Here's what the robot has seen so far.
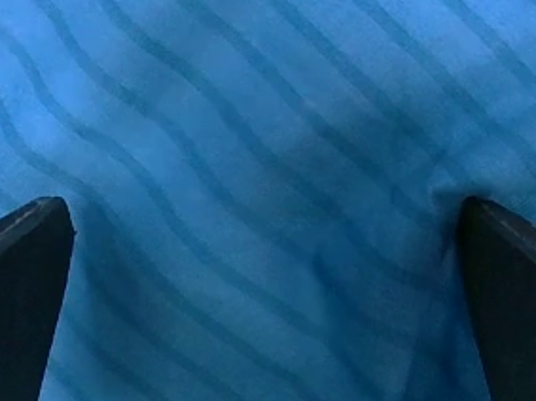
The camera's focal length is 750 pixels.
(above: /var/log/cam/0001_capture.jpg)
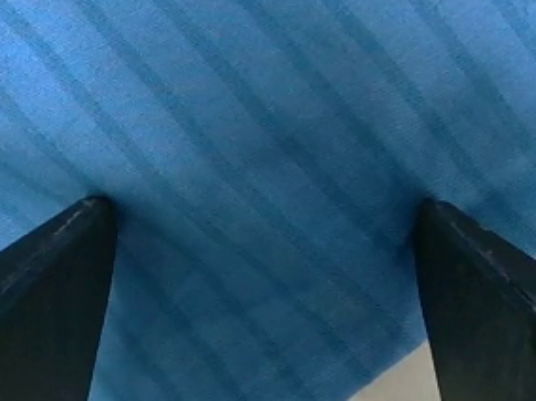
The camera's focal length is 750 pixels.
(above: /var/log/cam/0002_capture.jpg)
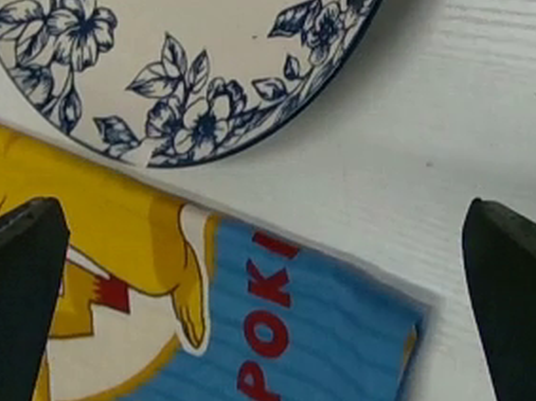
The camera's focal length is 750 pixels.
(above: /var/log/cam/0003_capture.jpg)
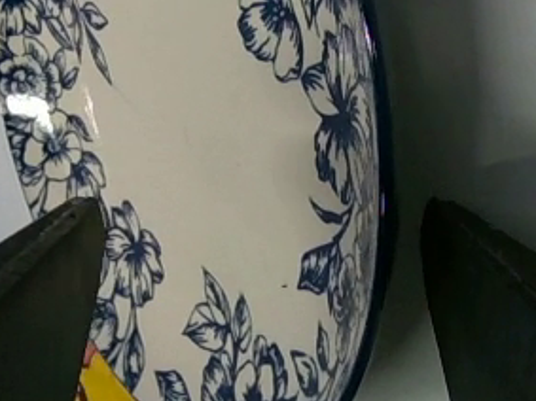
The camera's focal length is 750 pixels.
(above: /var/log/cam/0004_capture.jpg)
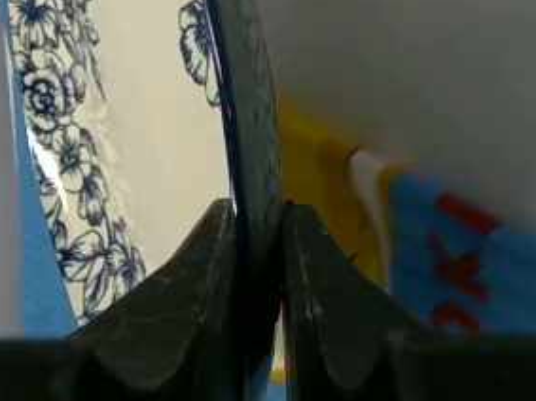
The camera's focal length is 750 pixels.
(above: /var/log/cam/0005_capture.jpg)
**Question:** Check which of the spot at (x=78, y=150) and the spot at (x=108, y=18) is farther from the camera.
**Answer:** The spot at (x=78, y=150).

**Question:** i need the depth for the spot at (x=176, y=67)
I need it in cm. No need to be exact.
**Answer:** Around 18 centimeters.

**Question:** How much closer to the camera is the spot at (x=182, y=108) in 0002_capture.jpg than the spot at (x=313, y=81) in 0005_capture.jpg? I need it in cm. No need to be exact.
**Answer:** 10 centimeters.

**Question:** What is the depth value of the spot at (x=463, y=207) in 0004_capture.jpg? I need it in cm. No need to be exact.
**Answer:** Around 15 centimeters.

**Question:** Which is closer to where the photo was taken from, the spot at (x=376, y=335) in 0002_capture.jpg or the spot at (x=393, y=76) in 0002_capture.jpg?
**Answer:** The spot at (x=393, y=76) in 0002_capture.jpg.

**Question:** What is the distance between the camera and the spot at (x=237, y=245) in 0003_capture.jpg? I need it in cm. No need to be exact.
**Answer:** Around 28 centimeters.

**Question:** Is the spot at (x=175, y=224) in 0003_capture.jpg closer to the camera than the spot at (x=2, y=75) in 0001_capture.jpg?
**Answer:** No.

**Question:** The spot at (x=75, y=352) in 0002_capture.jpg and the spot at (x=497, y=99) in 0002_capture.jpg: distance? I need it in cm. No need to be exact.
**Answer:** Around 9 centimeters.

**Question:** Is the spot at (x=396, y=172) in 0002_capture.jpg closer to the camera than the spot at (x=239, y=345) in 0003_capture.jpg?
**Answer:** Yes.

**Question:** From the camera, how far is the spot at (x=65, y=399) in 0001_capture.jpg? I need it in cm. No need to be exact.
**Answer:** Around 16 centimeters.

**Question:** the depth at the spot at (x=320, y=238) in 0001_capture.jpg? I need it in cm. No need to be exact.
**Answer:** Around 15 centimeters.

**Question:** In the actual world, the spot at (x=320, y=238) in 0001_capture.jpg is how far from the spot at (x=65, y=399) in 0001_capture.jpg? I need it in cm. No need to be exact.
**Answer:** Around 7 centimeters.

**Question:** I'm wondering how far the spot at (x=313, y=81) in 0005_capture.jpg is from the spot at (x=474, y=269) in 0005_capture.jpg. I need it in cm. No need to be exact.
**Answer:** Around 8 centimeters.

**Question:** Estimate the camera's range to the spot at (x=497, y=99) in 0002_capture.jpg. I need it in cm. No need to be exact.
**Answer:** Around 13 centimeters.

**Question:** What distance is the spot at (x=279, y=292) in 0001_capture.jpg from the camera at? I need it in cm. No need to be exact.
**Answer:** Around 15 centimeters.

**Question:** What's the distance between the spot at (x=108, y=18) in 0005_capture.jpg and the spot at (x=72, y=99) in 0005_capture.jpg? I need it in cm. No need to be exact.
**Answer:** Around 6 centimeters.

